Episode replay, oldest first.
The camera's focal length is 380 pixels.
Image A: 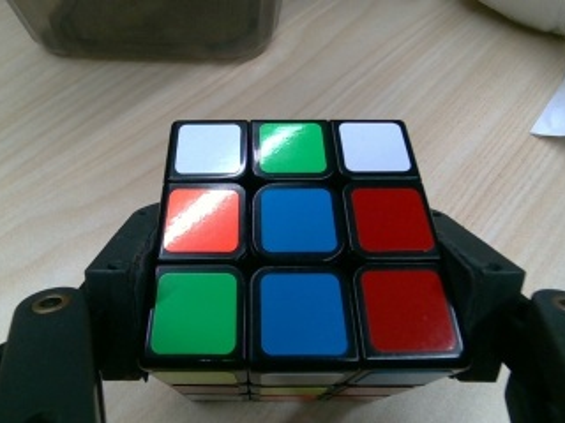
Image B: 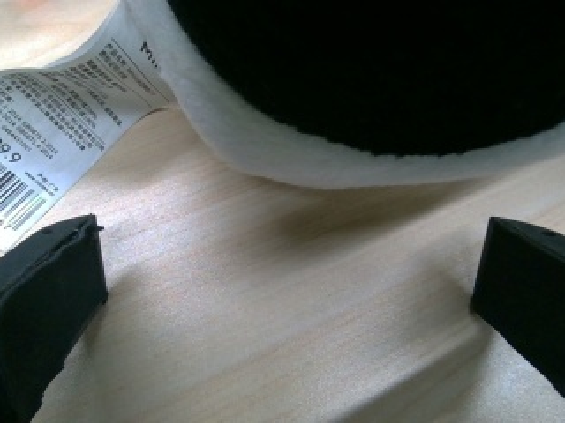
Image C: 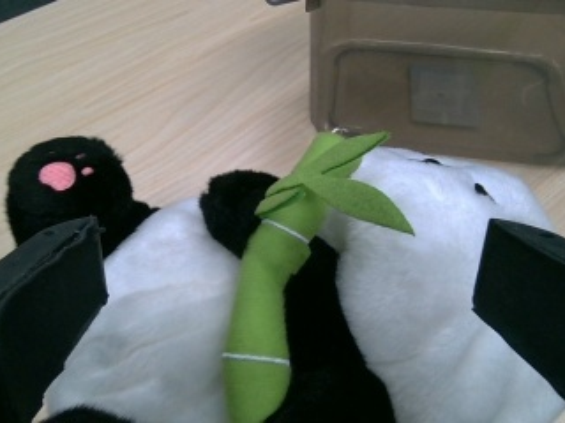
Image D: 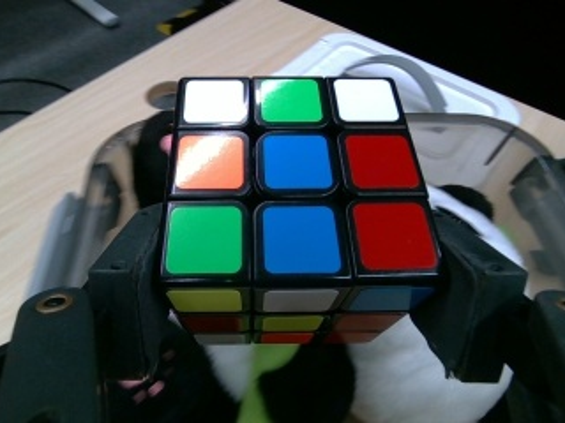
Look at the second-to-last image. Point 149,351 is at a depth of 113 millimeters.
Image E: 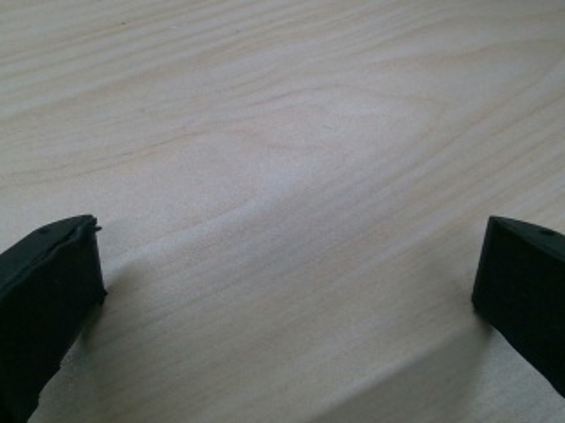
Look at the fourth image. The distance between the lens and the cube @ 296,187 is 87 millimeters.
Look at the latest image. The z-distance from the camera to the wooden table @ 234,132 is 118 millimeters.
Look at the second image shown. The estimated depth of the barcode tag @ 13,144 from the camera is 97 millimeters.
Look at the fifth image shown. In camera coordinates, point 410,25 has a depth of 144 millimeters.
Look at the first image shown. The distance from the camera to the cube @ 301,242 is 70 millimeters.
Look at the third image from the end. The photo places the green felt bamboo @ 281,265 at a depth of 120 millimeters.
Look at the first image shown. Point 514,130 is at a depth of 172 millimeters.
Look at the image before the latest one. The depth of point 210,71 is 447 millimeters.
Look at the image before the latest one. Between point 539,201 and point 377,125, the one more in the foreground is point 377,125.
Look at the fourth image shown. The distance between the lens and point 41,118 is 383 millimeters.
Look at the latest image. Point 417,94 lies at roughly 129 millimeters from the camera.
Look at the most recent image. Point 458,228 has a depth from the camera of 109 millimeters.
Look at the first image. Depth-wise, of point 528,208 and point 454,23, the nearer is point 528,208.
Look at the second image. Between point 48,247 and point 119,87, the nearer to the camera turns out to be point 48,247.
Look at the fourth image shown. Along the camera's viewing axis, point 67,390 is 47 millimeters out.
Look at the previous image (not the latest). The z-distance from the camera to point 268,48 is 480 millimeters.
